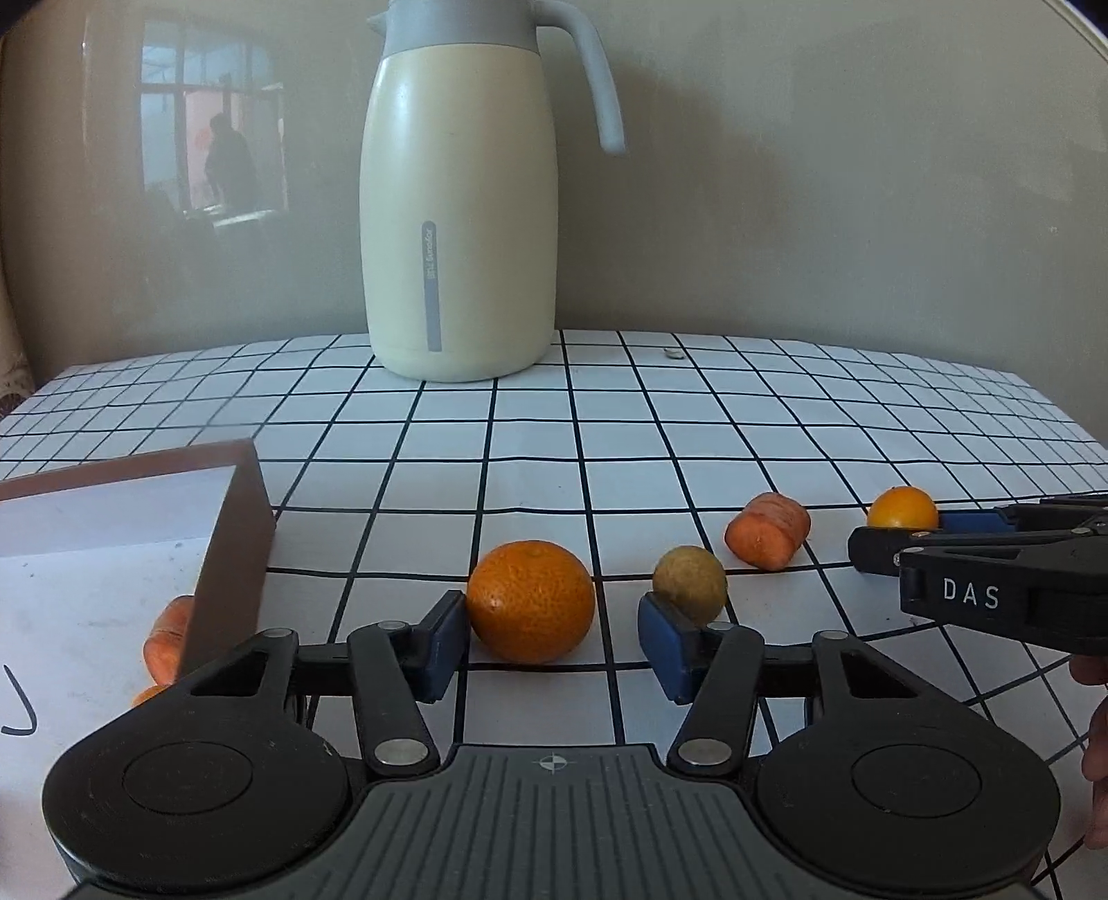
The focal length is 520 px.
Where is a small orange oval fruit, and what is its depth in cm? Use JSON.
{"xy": [528, 595], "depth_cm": 14.3}
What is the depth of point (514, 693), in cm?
14.9
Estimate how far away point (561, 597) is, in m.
0.144
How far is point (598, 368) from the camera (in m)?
0.348
